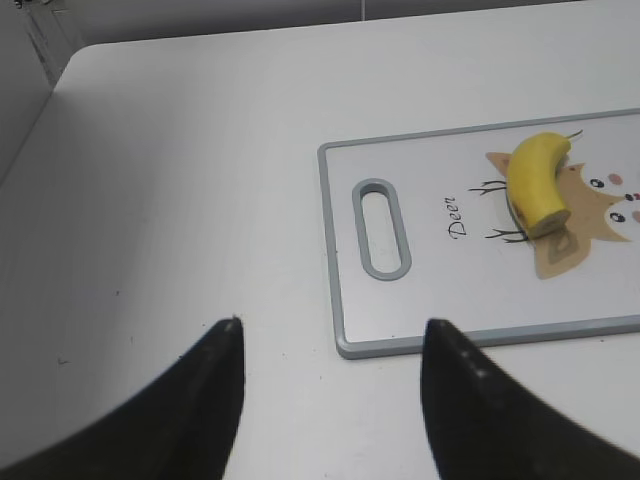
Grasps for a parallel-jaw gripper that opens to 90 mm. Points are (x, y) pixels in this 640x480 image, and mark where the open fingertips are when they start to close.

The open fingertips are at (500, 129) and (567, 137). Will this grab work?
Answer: No

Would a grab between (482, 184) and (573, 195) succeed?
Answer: Yes

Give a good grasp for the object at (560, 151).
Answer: [[490, 181], [564, 194]]

